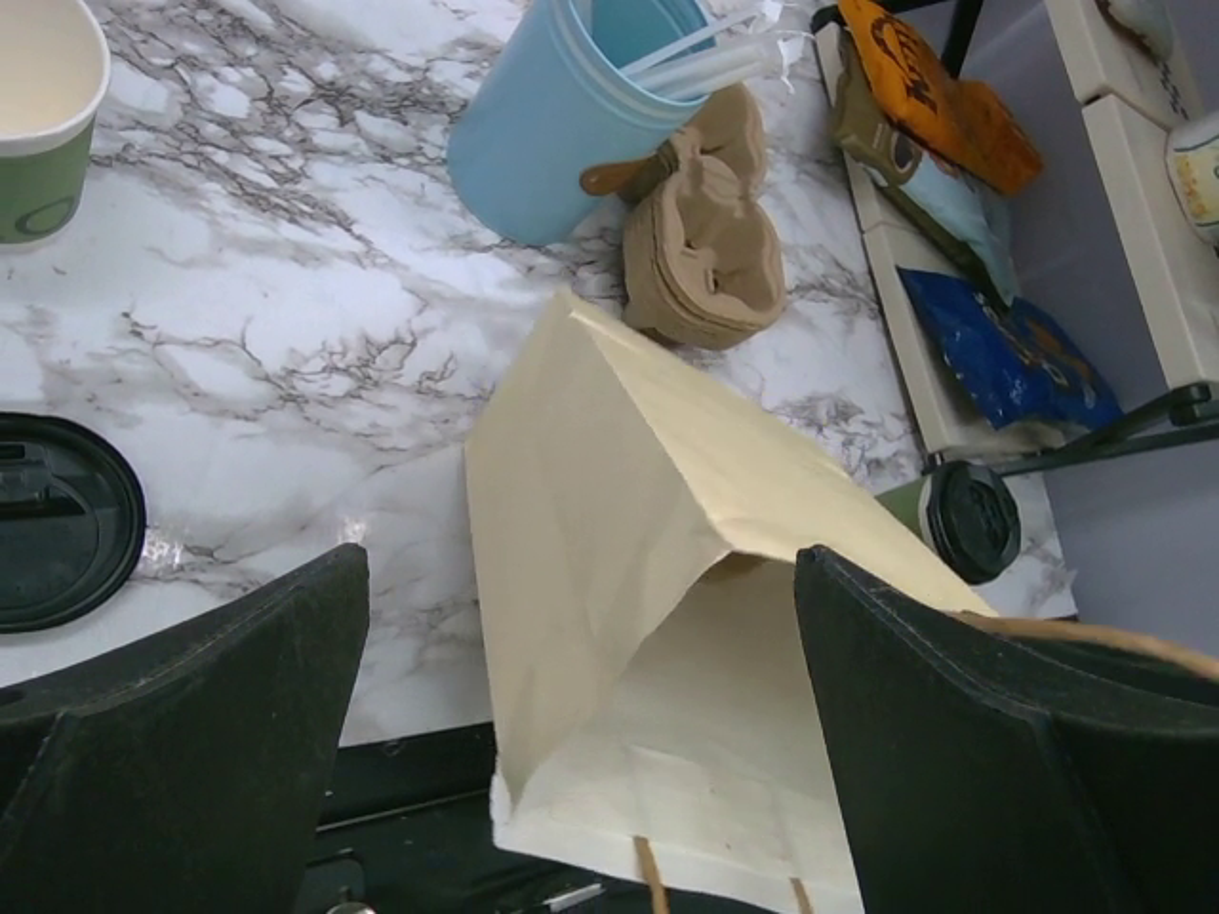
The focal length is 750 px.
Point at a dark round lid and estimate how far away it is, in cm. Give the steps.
Pixel: (73, 515)
Edges: (73, 423), (73, 617)
Size in the image = 617 - 423 = 194 px
Actual size ≈ 8.5 cm
Distance from the camera = focal length × actual size / size in the image = 750 × 8.5 / 194 = 32.9 cm
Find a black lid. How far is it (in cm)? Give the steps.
Pixel: (972, 505)
Edges: (950, 462), (995, 575)
Size in the image = √((995 - 950)² + (575 - 462)²) = 122 px
Actual size ≈ 8.4 cm
Distance from the camera = focal length × actual size / size in the image = 750 × 8.4 / 122 = 51.6 cm
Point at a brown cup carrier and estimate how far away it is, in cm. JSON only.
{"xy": [699, 246], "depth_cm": 53.7}
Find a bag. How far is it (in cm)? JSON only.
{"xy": [644, 509], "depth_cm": 22.4}
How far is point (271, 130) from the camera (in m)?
0.430
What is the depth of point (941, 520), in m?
0.506
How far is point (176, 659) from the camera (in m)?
0.088
